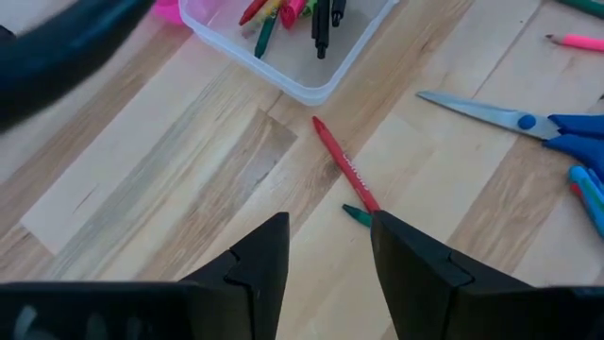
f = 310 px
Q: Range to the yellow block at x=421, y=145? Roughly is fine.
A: not visible
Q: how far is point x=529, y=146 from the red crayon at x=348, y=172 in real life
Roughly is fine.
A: 0.14 m
